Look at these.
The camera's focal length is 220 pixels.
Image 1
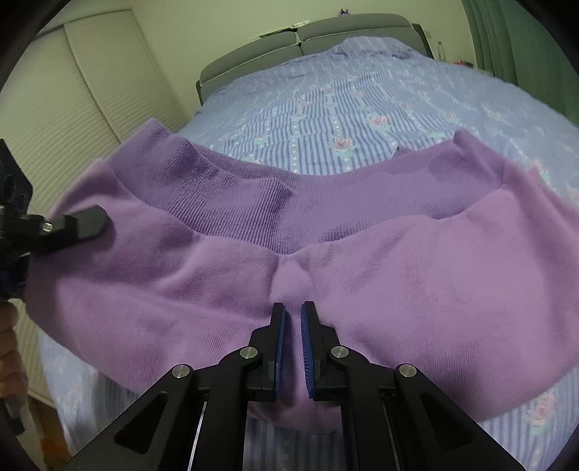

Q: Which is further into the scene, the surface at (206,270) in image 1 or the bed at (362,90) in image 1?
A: the bed at (362,90) in image 1
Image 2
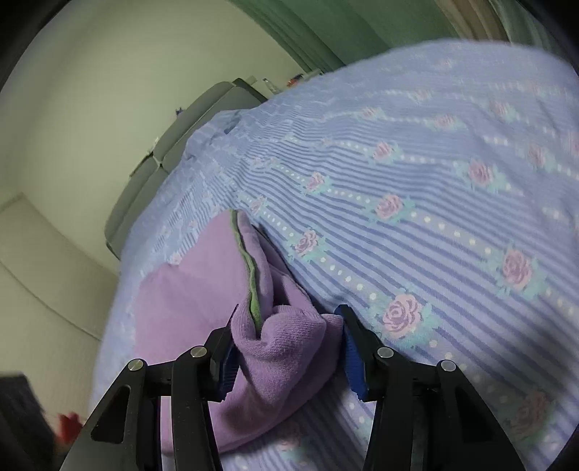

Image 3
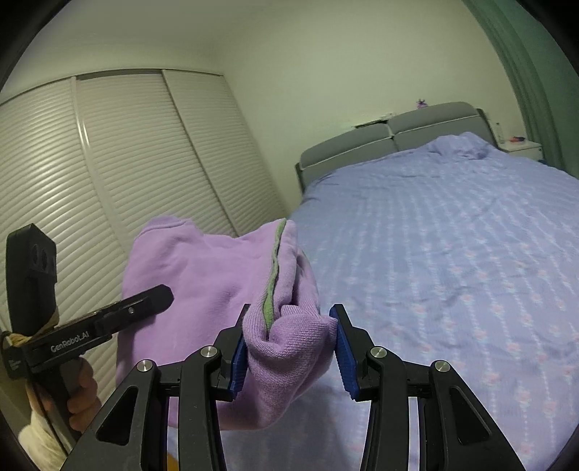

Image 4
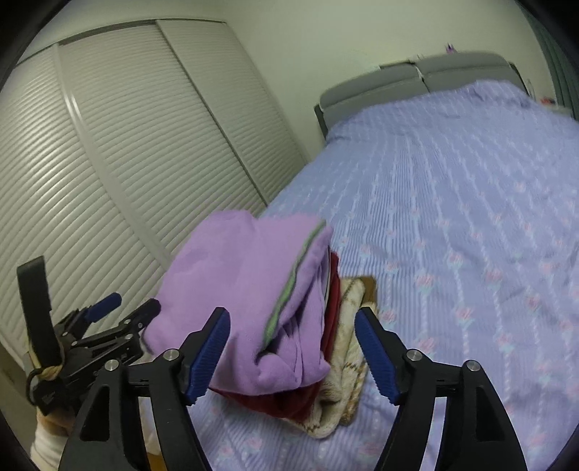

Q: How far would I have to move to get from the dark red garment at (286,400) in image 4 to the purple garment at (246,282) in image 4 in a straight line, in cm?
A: ~9.4 centimeters
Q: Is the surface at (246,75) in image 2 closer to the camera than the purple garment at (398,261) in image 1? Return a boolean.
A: false
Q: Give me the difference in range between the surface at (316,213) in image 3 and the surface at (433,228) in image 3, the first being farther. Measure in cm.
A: ~67.0 centimeters
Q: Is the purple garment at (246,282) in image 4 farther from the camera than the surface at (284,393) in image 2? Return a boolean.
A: true
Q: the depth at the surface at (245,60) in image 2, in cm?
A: ~145.0 centimeters
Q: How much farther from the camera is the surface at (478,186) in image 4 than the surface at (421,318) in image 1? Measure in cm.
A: 23.3 centimeters
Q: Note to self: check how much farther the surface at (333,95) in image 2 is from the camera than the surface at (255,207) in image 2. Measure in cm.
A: ~7.0 centimeters
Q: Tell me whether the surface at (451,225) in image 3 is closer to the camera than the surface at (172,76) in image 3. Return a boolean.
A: true
